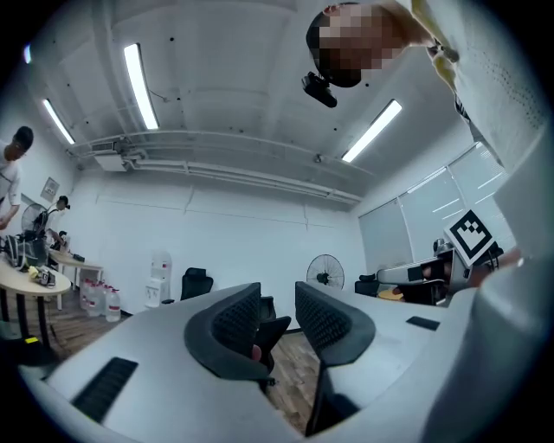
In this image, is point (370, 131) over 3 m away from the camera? No
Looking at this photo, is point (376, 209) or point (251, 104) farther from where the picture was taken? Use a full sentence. Between point (376, 209) and point (251, 104), the greater distance from the camera belongs to point (376, 209).
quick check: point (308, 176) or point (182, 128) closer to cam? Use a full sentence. Between point (308, 176) and point (182, 128), the one closer to the camera is point (182, 128).
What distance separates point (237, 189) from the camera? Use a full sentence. The estimated depth of point (237, 189) from the camera is 2.93 m.
